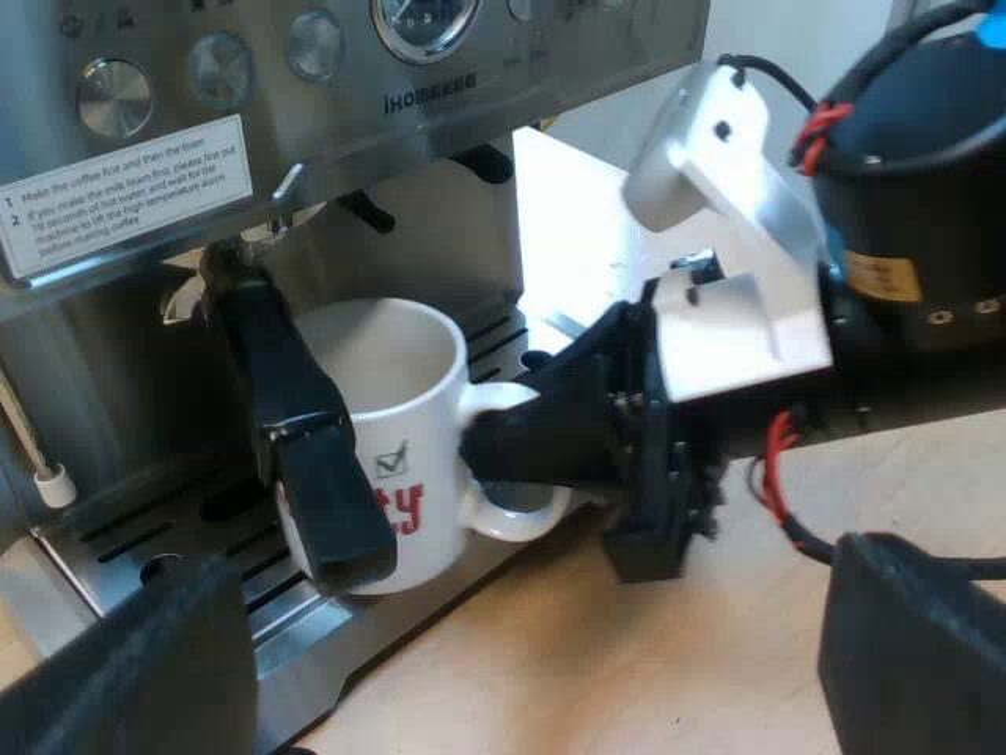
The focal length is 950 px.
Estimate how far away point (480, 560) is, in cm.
43.9
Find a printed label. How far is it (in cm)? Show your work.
Pixel: (126, 197)
Opposite edges: (111, 153), (137, 237)
Size in the image = √((137 - 111)² + (237 - 153)²) = 88 px
Physical size ≈ 2.4 cm
Distance = focal length · physical size / size in the image = 950 · 2.4 / 88 = 25.9 cm
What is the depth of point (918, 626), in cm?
9.6
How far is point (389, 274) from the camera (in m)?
0.488
